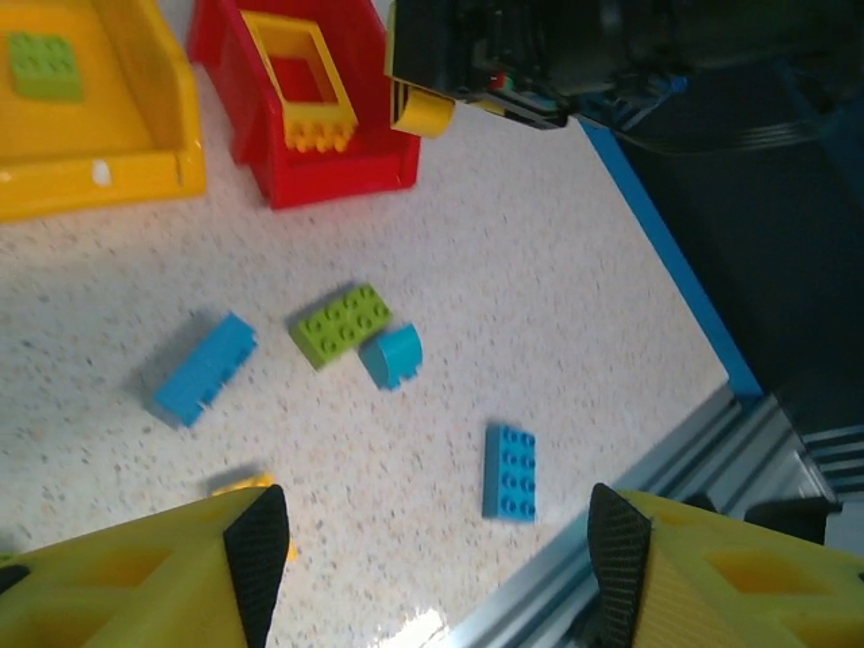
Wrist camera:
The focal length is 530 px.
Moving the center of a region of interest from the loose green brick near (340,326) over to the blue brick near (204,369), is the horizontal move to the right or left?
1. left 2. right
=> 1. left
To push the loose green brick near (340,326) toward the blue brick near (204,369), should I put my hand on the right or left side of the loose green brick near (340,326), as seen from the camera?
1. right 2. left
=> 1. right
